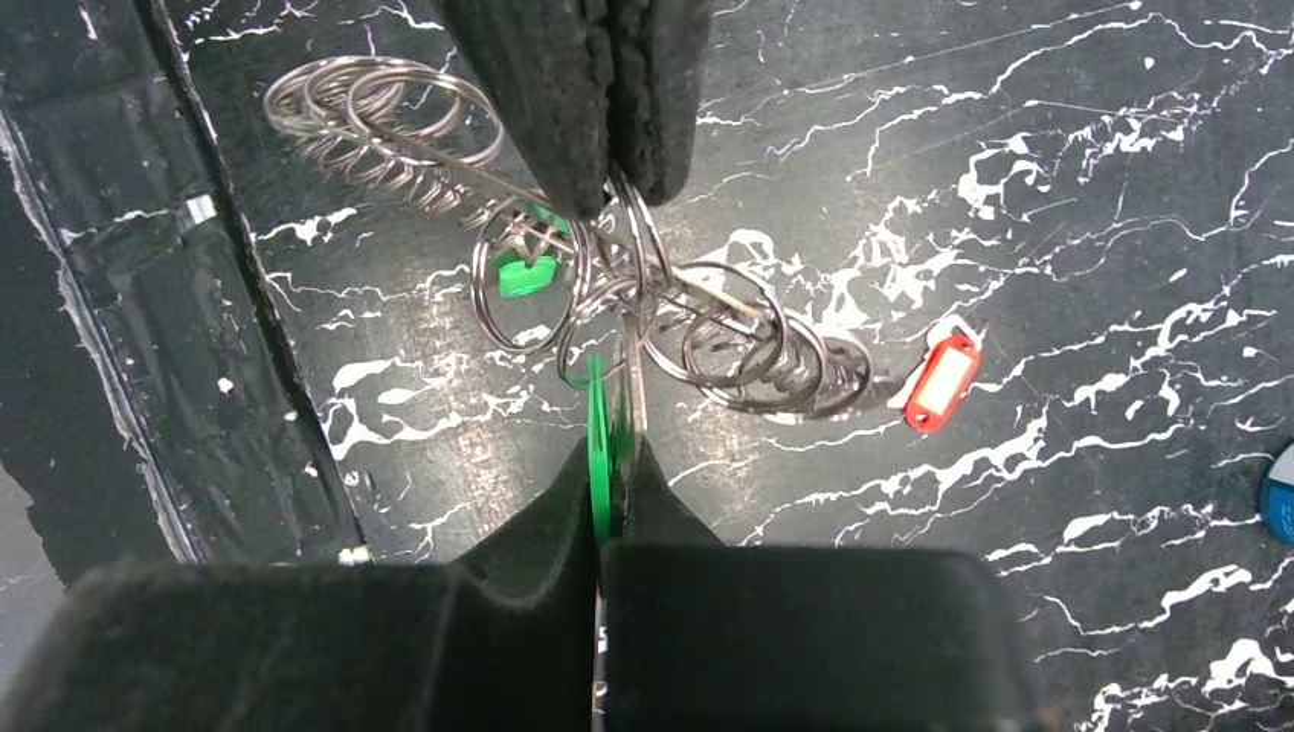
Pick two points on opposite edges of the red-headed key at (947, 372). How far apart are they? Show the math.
Real span: about 4.9 cm
Edges: (920, 430), (965, 336)
Apparent span = sqrt((965 - 920)^2 + (430 - 336)^2) = 104 px
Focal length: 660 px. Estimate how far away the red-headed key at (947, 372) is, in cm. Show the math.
Depth = focal length * real span / apparent span = 660 * 4.9 / 104 = 31.1 cm
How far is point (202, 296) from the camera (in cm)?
27.8
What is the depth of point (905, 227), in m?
0.304
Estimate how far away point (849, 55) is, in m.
0.291
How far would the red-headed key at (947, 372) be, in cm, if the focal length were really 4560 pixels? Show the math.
Depth = focal length * real span / apparent span = 4560 * 4.9 / 104 = 214.8 cm
